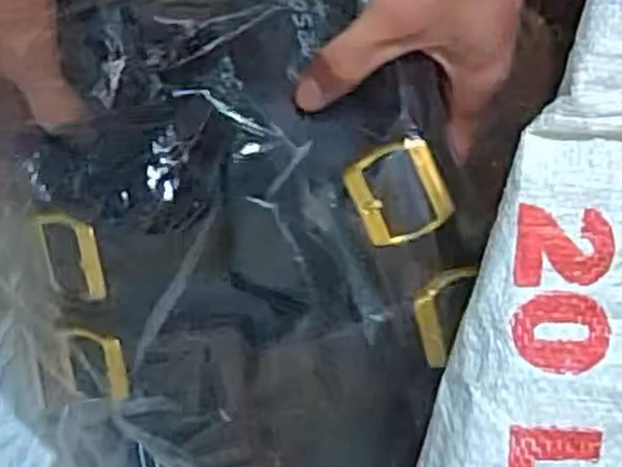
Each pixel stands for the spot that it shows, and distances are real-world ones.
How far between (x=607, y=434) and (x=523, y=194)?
8.6 cm

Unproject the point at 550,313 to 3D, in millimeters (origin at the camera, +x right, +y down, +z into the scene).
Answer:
(81, 27, 277)

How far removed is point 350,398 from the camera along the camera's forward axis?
317 mm

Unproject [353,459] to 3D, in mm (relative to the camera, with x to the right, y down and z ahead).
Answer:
(16, 85, 317)

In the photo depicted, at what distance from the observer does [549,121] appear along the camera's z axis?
0.276m

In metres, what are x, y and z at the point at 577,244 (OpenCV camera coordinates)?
(0.090, 0.003, 0.274)

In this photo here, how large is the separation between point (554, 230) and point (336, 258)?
0.084 m

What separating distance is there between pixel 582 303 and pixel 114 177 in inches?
7.24

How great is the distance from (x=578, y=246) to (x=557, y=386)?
0.048 meters

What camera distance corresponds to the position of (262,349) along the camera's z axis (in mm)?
297

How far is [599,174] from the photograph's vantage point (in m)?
0.274

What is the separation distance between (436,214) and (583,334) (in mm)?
69

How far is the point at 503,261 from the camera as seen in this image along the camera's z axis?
280 millimetres

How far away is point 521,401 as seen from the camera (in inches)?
10.93

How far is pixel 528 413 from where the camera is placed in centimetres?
27.8

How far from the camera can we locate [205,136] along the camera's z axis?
314 mm

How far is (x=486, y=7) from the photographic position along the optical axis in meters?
0.314

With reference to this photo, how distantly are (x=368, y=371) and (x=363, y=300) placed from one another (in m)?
0.028
